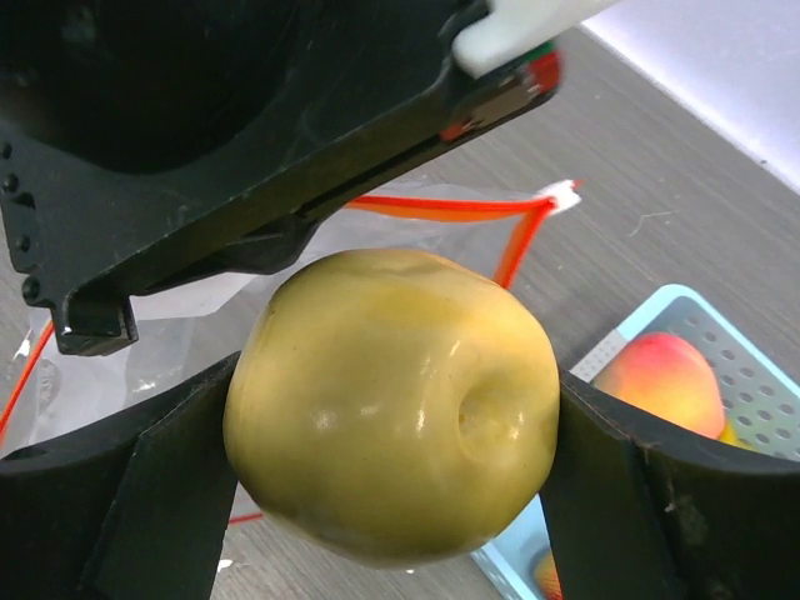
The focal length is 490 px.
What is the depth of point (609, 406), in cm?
9.9
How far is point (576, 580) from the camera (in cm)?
10.4
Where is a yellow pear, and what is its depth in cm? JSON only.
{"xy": [393, 409], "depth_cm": 8.9}
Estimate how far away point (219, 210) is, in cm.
7.2
